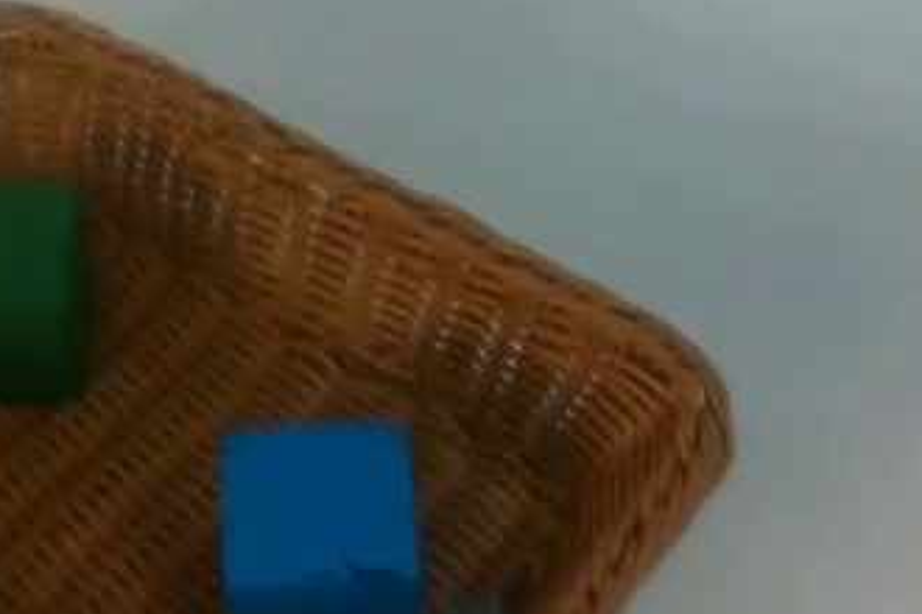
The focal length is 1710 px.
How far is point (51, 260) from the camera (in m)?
0.493
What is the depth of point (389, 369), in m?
0.526
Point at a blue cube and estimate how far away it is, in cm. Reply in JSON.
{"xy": [319, 498], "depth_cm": 43.8}
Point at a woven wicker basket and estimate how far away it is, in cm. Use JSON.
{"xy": [23, 548], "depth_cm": 48.9}
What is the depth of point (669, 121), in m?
0.629
